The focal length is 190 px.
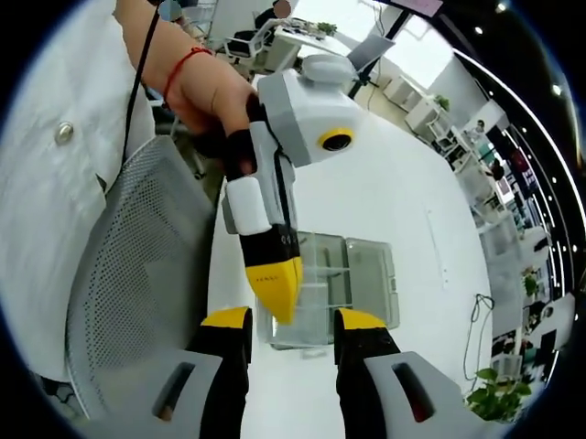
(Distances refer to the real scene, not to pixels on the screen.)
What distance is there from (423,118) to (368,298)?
3.812 meters

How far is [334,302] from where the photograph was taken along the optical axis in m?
0.280

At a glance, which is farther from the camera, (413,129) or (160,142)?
(413,129)

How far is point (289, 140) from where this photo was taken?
0.123 metres

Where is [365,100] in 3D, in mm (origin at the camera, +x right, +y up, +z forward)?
(1277, 2197, 2761)

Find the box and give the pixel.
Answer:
[352, 265]

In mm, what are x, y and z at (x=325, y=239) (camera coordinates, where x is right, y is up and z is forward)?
(48, -23, 290)

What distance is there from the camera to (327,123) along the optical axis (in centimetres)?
11.0

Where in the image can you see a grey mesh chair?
(137,274)

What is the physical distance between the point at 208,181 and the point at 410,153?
3.640ft

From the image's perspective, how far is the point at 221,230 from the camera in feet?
0.914

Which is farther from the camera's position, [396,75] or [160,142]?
[396,75]

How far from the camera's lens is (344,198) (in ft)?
1.298

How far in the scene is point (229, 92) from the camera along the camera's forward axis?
0.103 m

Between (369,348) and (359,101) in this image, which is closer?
(369,348)

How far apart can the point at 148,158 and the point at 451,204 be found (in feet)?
3.180

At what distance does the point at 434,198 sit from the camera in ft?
1.883

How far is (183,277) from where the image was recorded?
0.740ft

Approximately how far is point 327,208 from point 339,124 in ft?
0.849
